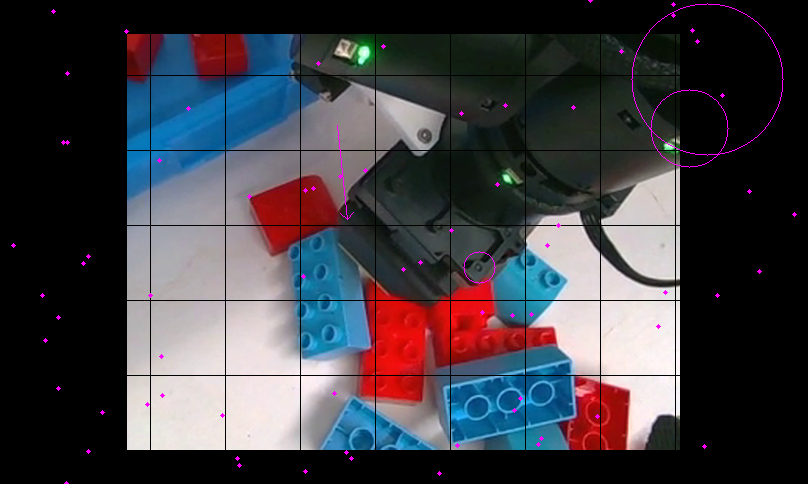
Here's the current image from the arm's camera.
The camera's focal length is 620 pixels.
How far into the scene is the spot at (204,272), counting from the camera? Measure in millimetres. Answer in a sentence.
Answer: It's roughly 333 mm from the lens.
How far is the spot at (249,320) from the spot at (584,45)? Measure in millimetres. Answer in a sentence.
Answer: It's about 244 mm.
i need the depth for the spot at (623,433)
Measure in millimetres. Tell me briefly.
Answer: 328 mm from the camera.
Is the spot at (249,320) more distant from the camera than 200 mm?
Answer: Yes.
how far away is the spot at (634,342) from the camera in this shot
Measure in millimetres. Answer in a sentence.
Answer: That's 373 mm.
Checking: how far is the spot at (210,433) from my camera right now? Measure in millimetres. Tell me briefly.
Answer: Looks like 305 mm.
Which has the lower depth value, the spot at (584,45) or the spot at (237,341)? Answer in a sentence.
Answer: The spot at (584,45) sits closer.
